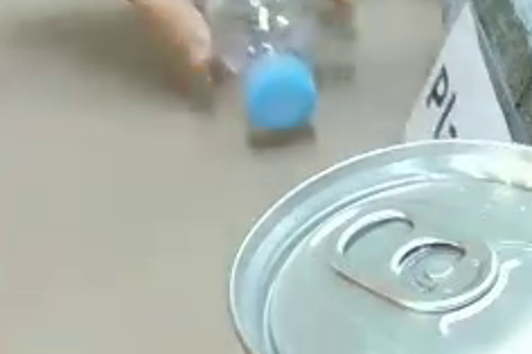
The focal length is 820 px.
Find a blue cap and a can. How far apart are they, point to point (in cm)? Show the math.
Blue cap: pixel (280, 89), depth ≈ 35.0 cm
Can: pixel (449, 325), depth ≈ 10.5 cm
Offset in the image plane ≈ 9.0 cm
Depth offset = 35.0 - 10.5 = 24.5 cm
Distance = √(offset in the image plane² + depth offset²) = √(9.0² + 24.5²) = 26.1 cm
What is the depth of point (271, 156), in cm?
37.0
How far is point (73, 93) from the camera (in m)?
0.417
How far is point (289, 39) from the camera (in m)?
0.366
